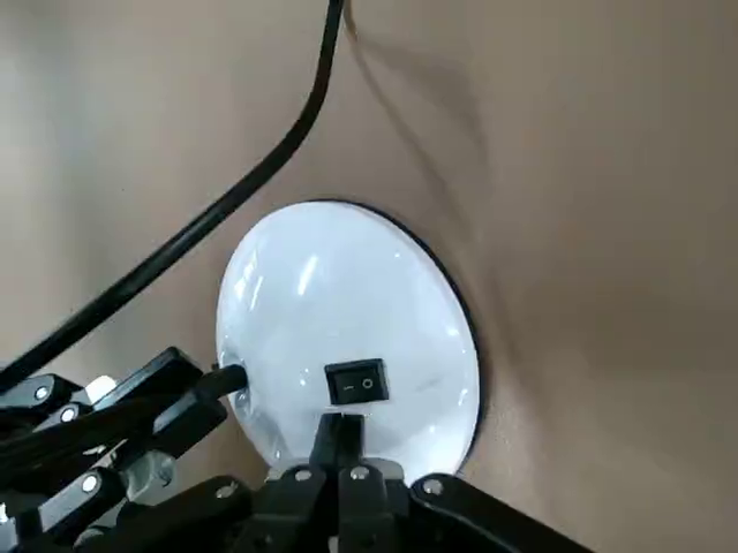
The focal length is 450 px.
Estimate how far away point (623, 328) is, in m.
0.135
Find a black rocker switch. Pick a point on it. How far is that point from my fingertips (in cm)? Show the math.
Where the fingertips would meet: at (346, 434), depth ≈ 15.6 cm
Black rocker switch: at (354, 380), depth ≈ 16.8 cm
Ahead = object depth - fingertip depth = 16.8 - 15.6 = 1.2 cm
Right of the fingertips ≈ 0.3 cm
Down from the fingertips ≈ -1.6 cm
Distance = √(ahead² + right² + down²) = √(1.2² + 0.3² + (-1.6)²) = 2.0 cm
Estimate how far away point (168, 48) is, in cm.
23.9
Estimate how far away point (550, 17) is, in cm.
13.3
